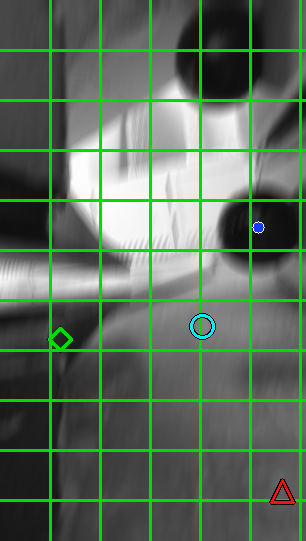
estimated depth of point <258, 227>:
4.5 in.
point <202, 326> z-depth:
5.1 in.
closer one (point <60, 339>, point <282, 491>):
Point <282, 491>.
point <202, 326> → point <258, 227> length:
1.7 in.
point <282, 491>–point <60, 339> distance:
2.0 in.
